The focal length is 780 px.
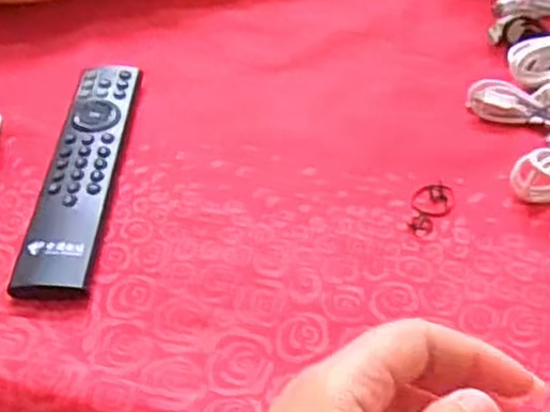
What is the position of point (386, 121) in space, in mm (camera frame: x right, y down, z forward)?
(69, -53, 489)

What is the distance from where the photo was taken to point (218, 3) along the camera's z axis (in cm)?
60.6

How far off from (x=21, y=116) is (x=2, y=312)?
0.526 feet

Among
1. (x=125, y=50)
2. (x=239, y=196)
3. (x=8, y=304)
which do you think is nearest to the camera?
(x=8, y=304)

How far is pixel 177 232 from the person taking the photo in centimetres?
42.8

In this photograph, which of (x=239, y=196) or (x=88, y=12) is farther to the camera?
(x=88, y=12)

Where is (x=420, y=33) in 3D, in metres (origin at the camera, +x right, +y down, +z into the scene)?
(0.102, -0.121, 0.548)

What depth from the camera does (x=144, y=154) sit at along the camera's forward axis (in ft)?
1.545

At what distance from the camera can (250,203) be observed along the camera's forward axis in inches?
17.30

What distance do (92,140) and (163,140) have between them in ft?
0.143

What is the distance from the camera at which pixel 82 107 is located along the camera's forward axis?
49.3cm

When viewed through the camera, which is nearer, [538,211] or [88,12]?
[538,211]

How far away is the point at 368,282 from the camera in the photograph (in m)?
0.396

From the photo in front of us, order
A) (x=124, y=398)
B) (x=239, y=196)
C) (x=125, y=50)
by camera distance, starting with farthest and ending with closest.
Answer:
1. (x=125, y=50)
2. (x=239, y=196)
3. (x=124, y=398)

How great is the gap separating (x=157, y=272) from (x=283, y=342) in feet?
0.265

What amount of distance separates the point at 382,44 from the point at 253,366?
27.1 centimetres

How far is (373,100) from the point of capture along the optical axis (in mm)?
501

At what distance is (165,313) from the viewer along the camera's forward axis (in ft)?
1.283

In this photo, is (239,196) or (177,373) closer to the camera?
(177,373)

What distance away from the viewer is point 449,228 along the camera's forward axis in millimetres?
419

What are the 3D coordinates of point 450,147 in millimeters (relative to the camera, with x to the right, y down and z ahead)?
(104, -35, 467)

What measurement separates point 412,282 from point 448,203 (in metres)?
0.062

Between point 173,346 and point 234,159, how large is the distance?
135 mm
